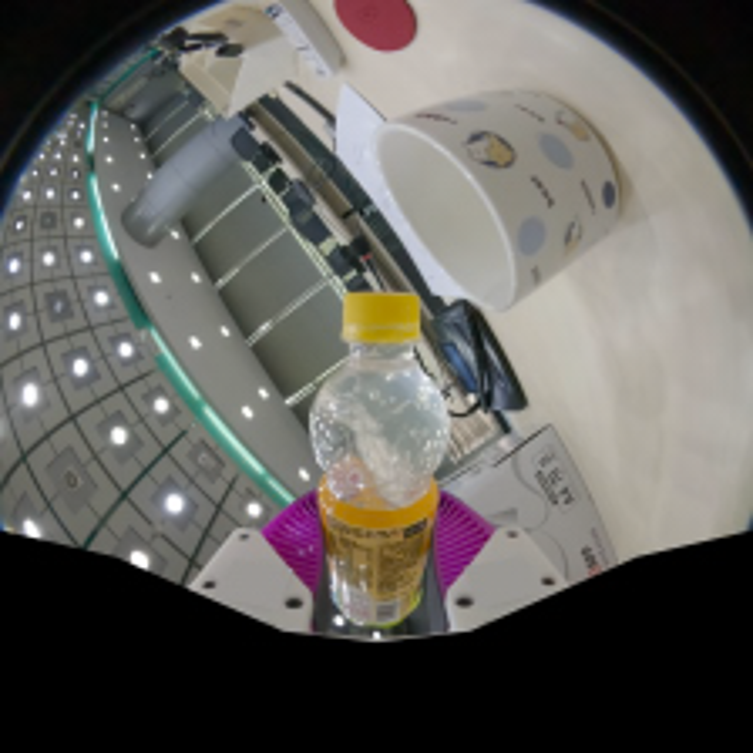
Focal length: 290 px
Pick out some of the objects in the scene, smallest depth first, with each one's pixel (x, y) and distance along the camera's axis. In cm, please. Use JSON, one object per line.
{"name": "white patterned cup", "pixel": [499, 193], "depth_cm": 6.2}
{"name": "white paper sheet", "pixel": [358, 139], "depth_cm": 27.4}
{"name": "white printed box", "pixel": [536, 489], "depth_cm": 34.6}

